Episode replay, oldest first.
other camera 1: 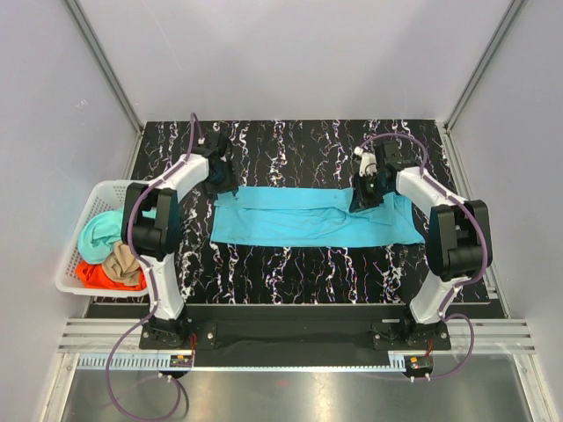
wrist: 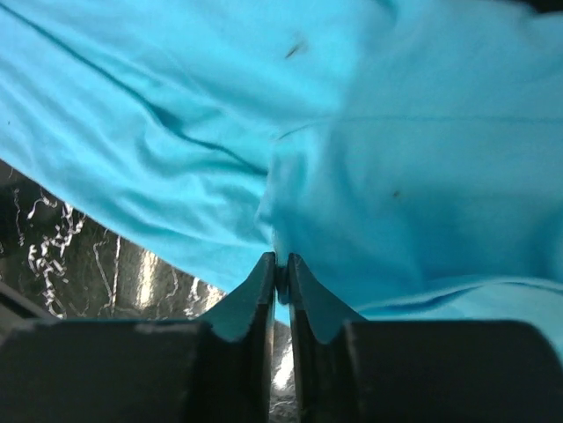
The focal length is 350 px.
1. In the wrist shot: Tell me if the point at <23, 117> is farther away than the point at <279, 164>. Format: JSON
{"answer": true}
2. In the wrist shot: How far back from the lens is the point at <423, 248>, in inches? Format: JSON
{"answer_in": 7}
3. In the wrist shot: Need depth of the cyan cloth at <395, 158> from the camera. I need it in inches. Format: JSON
{"answer_in": 6}
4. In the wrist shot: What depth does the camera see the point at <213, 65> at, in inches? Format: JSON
{"answer_in": 7}
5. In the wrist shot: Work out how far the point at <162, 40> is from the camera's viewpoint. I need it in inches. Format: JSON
{"answer_in": 8}
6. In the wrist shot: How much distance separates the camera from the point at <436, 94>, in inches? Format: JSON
{"answer_in": 6}
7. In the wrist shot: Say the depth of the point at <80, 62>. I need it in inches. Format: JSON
{"answer_in": 9}
